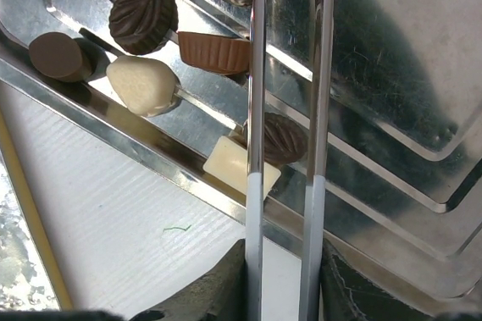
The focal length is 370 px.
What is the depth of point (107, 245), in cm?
22.2
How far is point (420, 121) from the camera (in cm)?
19.6
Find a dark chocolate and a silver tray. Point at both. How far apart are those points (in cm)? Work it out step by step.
Dark chocolate: pixel (58, 57), depth ≈ 17.7 cm
Silver tray: pixel (477, 169), depth ≈ 20.3 cm
Difference in the image plane ≈ 22.4 cm
Depth difference = 20.3 - 17.7 = 2.6 cm
Straight-line distance = √(difference in the image plane² + depth difference²) = √(22.4² + 2.6²) = 22.6 cm
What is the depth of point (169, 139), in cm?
20.1
